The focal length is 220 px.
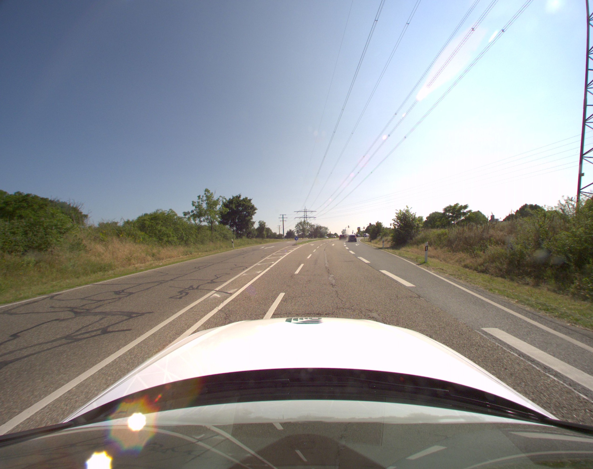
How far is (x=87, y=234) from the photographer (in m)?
13.0

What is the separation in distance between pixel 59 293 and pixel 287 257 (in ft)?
36.2

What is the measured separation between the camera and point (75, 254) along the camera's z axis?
33.0 feet

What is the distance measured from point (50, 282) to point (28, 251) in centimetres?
302

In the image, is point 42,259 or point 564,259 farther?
point 42,259

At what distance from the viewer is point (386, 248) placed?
24.2m

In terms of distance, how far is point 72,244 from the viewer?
11.3 m

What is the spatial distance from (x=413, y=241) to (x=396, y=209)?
18.4ft

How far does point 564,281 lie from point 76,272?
1707 centimetres

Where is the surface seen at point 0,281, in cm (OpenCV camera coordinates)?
(-1005, 158, 742)

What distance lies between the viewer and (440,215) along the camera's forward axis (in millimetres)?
76676

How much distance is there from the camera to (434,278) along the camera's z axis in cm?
756

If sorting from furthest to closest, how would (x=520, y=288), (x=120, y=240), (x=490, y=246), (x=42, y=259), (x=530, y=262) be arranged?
(x=120, y=240) → (x=490, y=246) → (x=42, y=259) → (x=530, y=262) → (x=520, y=288)

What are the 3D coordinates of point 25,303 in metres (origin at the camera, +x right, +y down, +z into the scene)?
(-6.65, 1.67, 5.37)

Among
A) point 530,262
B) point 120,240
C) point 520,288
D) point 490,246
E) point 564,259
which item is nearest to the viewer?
point 520,288

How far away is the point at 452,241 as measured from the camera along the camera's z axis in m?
16.2

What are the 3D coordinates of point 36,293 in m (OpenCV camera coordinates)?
(-7.34, 1.66, 6.17)

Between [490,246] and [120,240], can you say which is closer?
[490,246]

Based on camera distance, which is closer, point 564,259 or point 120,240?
point 564,259

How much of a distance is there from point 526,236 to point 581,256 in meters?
3.02

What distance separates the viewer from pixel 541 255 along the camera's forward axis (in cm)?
781

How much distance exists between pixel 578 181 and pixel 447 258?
595 inches

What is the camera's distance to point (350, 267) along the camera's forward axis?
10.2m
